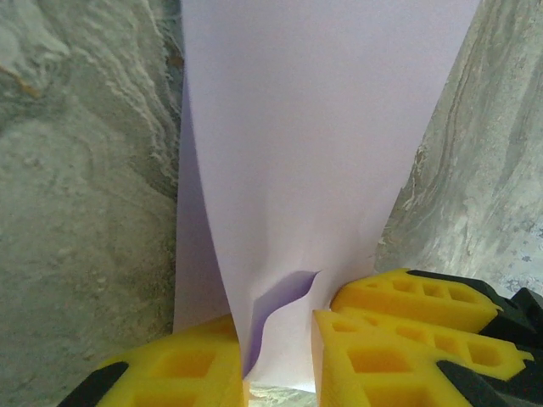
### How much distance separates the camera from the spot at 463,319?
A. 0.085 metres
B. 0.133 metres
B.

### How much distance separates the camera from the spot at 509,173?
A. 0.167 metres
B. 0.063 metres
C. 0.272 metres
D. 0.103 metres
C.

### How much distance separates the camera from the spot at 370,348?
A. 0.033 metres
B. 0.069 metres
B.

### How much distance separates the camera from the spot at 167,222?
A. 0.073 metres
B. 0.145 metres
A.

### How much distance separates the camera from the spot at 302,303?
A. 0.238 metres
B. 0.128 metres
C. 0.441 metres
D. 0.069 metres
B.

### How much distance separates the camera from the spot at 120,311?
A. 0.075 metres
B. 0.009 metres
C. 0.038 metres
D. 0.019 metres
A.

